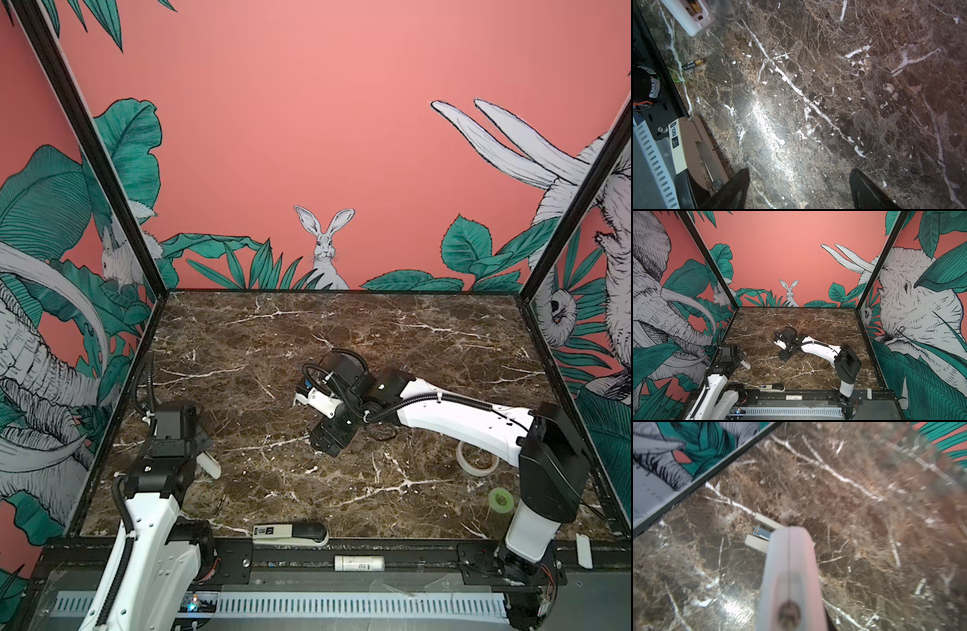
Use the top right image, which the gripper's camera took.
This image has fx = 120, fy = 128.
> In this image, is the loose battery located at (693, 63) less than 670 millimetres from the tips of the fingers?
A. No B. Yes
B
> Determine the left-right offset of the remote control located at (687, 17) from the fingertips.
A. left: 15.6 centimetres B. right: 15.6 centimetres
A
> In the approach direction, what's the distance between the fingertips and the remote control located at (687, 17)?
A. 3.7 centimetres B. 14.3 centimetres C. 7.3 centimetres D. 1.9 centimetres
B
